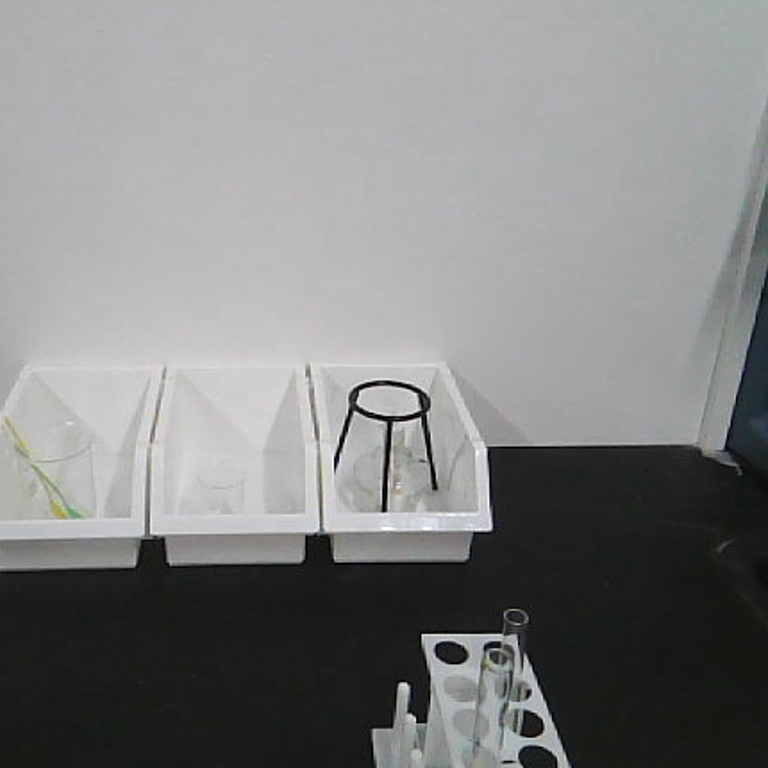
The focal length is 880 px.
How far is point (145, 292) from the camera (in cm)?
94.1
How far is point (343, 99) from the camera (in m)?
0.864
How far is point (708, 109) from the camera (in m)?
0.886
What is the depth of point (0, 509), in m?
0.817
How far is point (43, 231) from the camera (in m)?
0.906
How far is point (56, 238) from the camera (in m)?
0.909
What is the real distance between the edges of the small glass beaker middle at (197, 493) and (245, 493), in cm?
5.2
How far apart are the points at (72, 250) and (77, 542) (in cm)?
30.6
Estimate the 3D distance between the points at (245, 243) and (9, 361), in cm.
29.2
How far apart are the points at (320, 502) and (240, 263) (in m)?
0.282
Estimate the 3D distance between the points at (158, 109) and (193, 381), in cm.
29.1
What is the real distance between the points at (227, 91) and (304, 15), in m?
0.102
